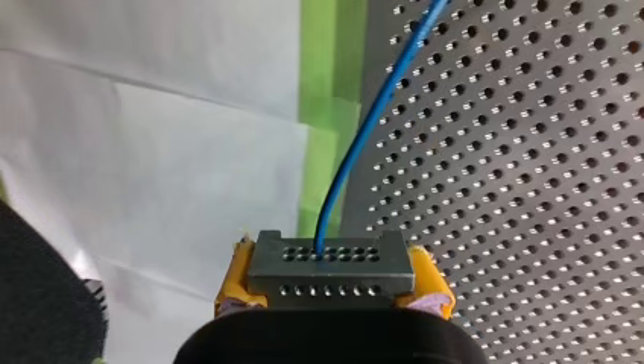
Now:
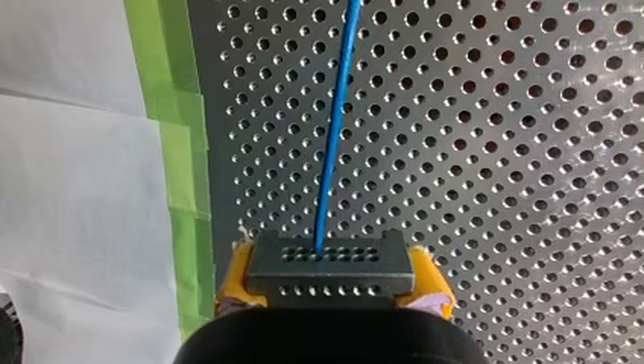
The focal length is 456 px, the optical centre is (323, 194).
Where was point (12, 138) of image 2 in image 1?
[149, 132]
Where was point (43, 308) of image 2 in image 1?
[136, 297]
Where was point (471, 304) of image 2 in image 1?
[599, 325]
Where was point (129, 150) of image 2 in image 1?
[270, 152]
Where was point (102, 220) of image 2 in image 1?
[224, 216]
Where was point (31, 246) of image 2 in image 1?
[140, 236]
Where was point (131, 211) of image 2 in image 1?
[257, 209]
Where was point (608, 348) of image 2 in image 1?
out of view
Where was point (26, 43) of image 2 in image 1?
[186, 42]
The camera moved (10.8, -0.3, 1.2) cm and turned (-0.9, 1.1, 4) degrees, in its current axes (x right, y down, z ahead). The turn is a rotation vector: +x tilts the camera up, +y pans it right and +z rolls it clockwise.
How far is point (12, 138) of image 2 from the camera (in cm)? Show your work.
Match in image 1: (149, 132)
Lens distortion: small
Corrected for the turn = (149, 132) rotated by (0.9, -1.1, -4) degrees = (134, 137)
Shift in x = 134 - 12 = 122 px
Pixels from centre = 134 - 323 = -189 px
Depth = (focal length * move right - pixels from centre * move ahead) / shift = (456 * 10.8 - (-189) * 1.2) / 122 = (4924.8 - (-226.8)) / 122 = 5151.6 / 122 = 42.2 cm
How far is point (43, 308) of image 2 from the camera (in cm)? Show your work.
Match in image 1: (136, 297)
Lens distortion: small
Corrected for the turn = (136, 297) rotated by (0.9, -1.1, -4) degrees = (134, 303)
Shift in x = 134 - 43 = 91 px
Pixels from centre = 134 - 323 = -189 px
Depth = (focal length * move right - pixels from centre * move ahead) / shift = (456 * 10.8 - (-189) * 1.2) / 91 = (4924.8 - (-226.8)) / 91 = 5151.6 / 91 = 56.6 cm
